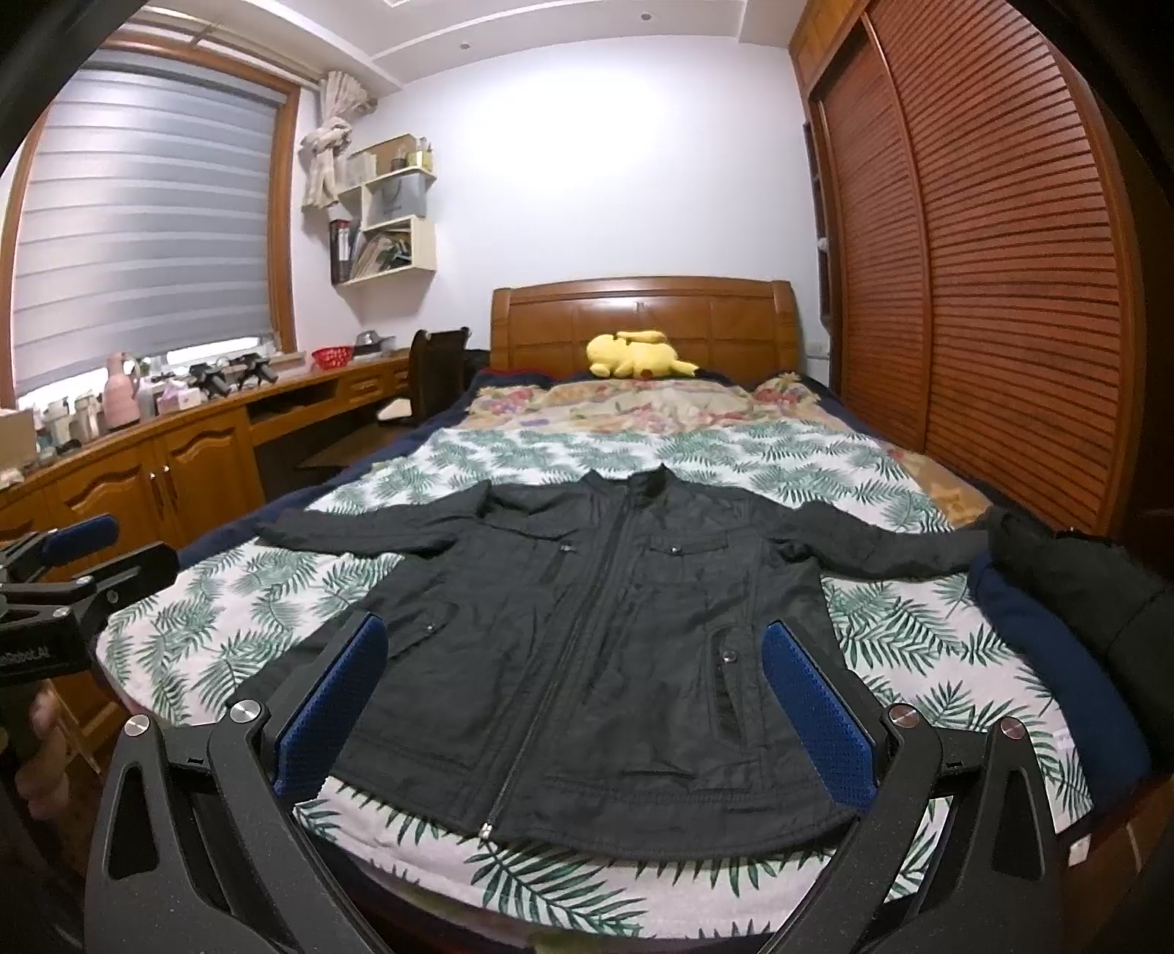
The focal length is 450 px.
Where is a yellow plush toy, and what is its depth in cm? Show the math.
Location: (633, 352)
Edges: (588, 357), (676, 353)
Size in pixels = √((676 - 588)² + (357 - 353)²) = 88 px
True size ≈ 37.6 cm
Distance from the camera = focal length × true size / size in pixels = 450 × 37.6 / 88 = 192.3 cm
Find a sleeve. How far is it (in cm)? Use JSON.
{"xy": [409, 528], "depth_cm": 68.3}
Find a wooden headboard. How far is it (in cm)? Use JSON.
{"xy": [731, 326], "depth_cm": 188.0}
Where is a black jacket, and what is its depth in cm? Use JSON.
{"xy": [572, 687], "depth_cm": 35.3}
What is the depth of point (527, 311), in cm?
207.3
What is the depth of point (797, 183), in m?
1.626
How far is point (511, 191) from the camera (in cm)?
193.2
